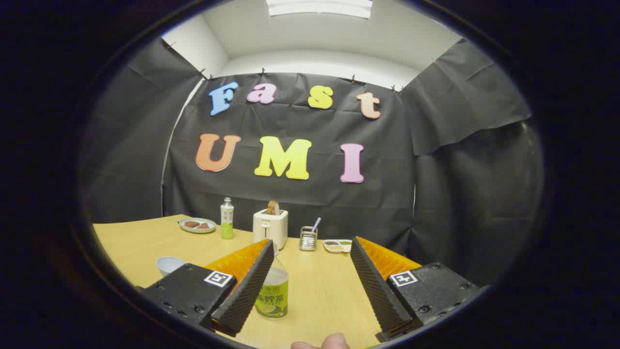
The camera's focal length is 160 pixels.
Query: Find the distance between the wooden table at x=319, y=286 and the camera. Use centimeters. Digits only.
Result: 31.7
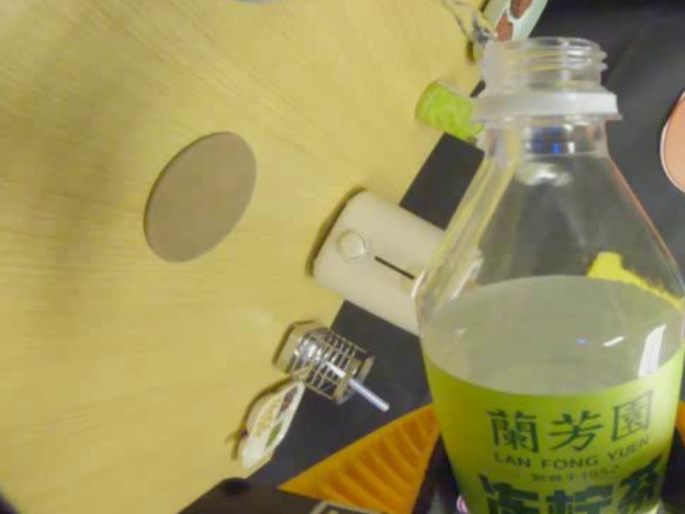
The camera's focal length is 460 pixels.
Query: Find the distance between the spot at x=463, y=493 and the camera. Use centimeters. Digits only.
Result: 11.0
